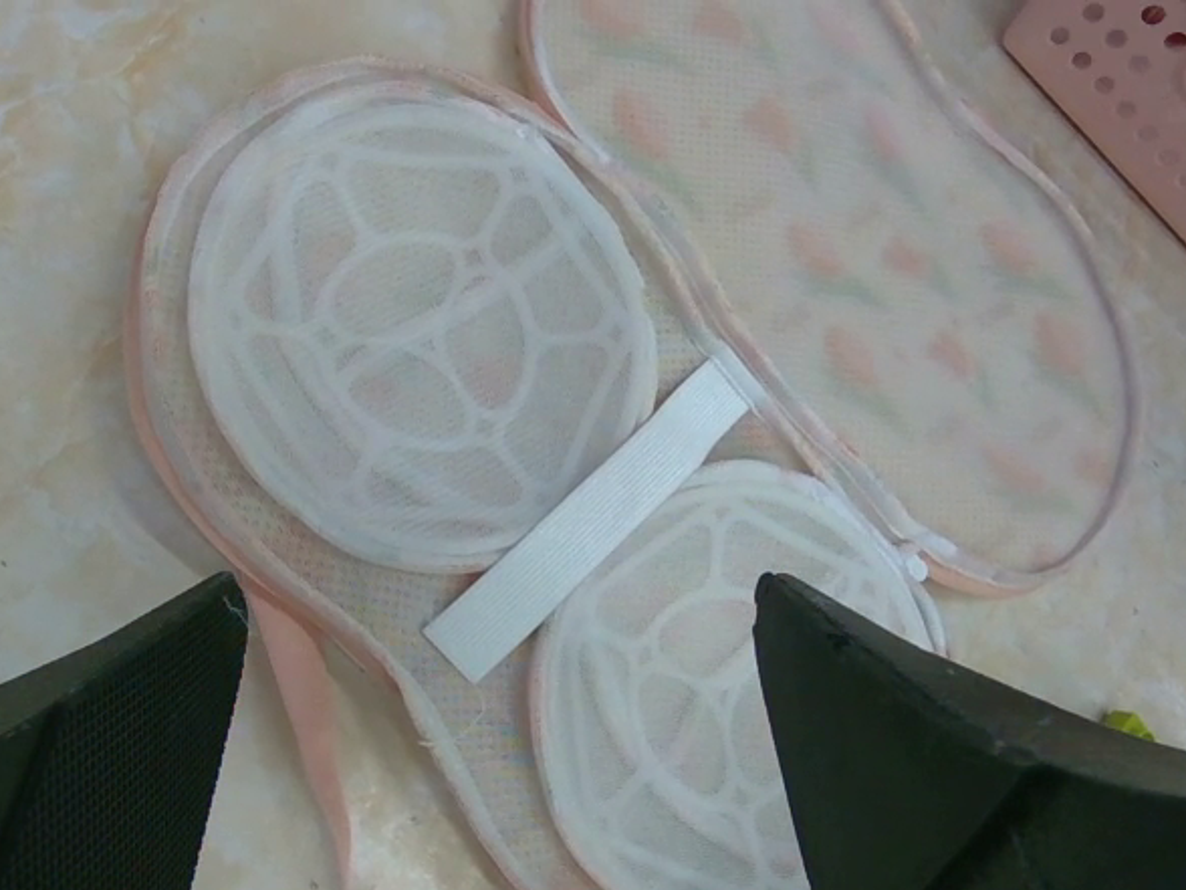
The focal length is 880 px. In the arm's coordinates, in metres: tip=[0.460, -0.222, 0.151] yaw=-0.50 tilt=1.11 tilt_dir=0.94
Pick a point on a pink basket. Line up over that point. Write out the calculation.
Pink basket: at (1124, 61)
Spot straight below the gripper: (399, 633)
Offset right in the picture ≈ 0.300 m
Offset up in the picture ≈ 0.244 m
Picture right, in the arm's axes = (cos(yaw), sin(yaw)) = (cos(-0.50), sin(-0.50)) = (0.878, -0.479)
Picture up, in the arm's axes = (-sin(yaw), cos(yaw)) = (0.479, 0.878)
Move = offset right × picture right + offset up × picture up = 0.300 × (0.878, -0.479) + 0.244 × (0.479, 0.878) = (0.380, 0.071) m
Target = tip + move = (0.460, -0.222) + (0.380, 0.071) = (0.840, -0.151) m
Distance to move = √(0.380² + 0.071²) = 0.387 m
Already lined up (within 0.02 m)? 0.387 ≥ 0.02, so no
